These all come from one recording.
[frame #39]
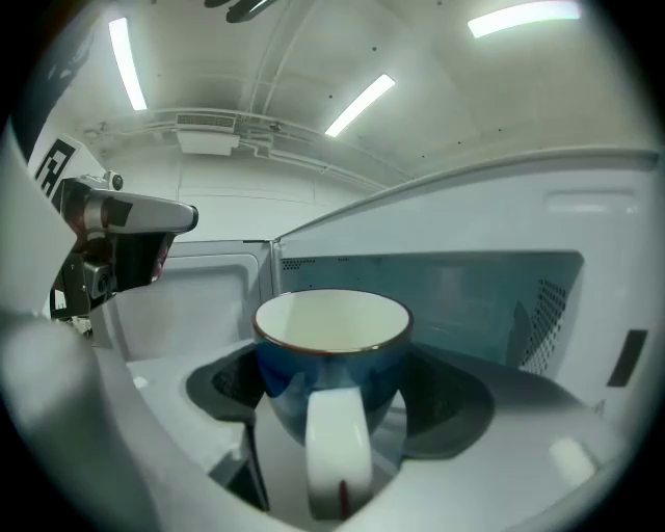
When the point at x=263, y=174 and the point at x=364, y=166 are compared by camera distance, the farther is the point at x=364, y=166.
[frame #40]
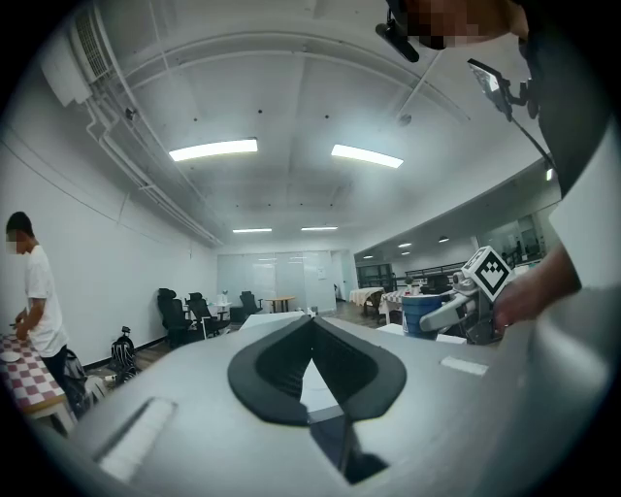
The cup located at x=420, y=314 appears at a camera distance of 0.6ft.
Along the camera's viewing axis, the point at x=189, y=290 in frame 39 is 0.6ft out.
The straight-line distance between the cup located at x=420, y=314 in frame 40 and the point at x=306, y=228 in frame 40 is 16.0ft.
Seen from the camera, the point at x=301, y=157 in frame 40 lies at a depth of 9.8ft.
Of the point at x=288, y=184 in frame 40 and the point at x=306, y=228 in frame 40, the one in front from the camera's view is the point at x=288, y=184 in frame 40.
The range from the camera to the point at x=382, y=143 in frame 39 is 10.9ft.
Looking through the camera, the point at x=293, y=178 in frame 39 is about 10.2ft away.
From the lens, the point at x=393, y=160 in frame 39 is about 13.3ft away.
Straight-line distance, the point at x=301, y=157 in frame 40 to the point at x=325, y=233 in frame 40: 12.1ft.
